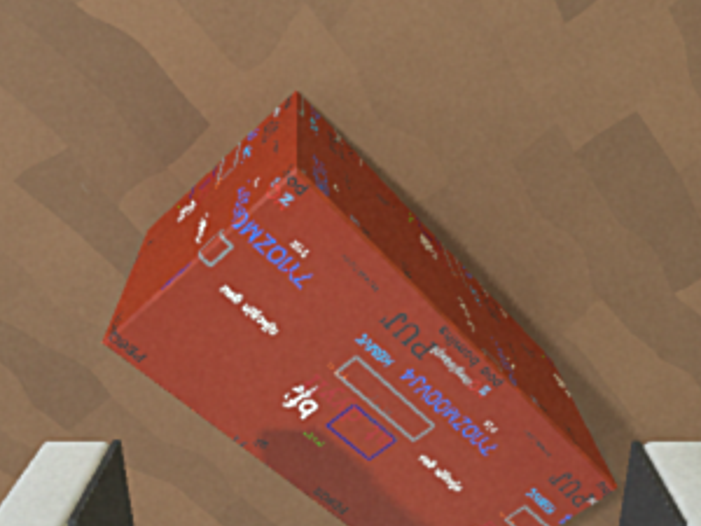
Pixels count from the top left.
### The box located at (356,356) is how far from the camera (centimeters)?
17.3

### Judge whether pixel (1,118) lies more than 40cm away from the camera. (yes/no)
no

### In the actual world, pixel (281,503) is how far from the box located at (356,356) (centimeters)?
12.5

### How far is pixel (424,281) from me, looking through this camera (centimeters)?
17.5

